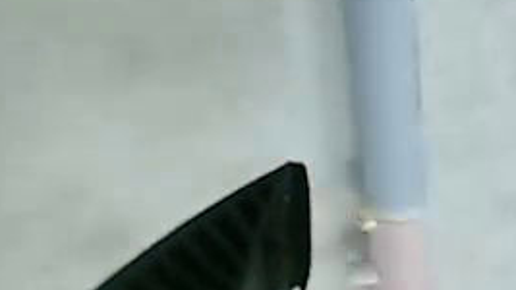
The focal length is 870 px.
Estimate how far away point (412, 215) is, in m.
0.175
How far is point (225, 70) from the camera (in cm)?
16.3
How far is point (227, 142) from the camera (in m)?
0.166
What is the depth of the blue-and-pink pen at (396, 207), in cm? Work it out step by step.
Real size ≈ 1.3 cm
Opposite edges: (360, 210), (424, 205)
Size in the image = √((424 − 360)² + (210 − 205)²) = 64 px
Depth = focal length × real size ÷ size in the image = 870 × 1.3 ÷ 64 = 17.7 cm
